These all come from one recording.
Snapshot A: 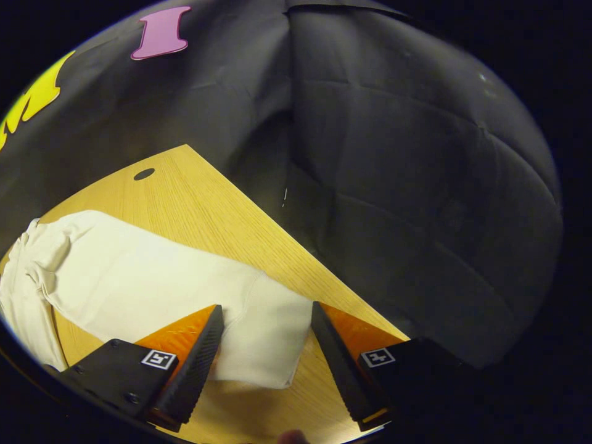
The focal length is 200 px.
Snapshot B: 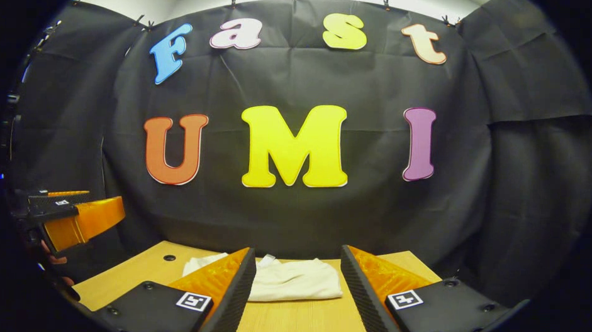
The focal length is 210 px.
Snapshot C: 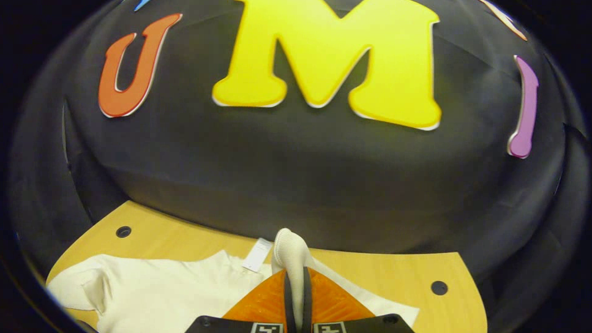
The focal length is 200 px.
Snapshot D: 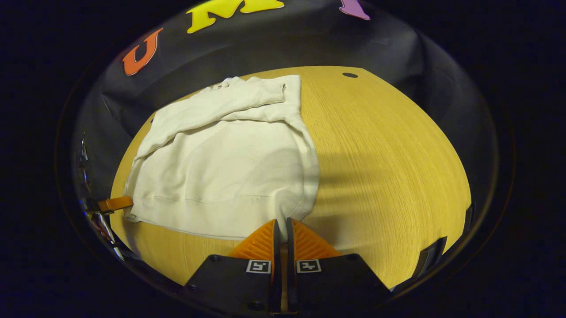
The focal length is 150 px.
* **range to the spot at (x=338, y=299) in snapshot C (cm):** 8.2
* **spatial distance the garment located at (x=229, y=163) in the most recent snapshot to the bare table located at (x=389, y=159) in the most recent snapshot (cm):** 24.2
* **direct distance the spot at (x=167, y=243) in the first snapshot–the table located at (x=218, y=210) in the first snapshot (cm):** 7.8
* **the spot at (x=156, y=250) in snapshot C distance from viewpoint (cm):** 36.2
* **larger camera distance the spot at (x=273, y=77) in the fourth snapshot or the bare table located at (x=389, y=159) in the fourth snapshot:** spot at (x=273, y=77) in the fourth snapshot
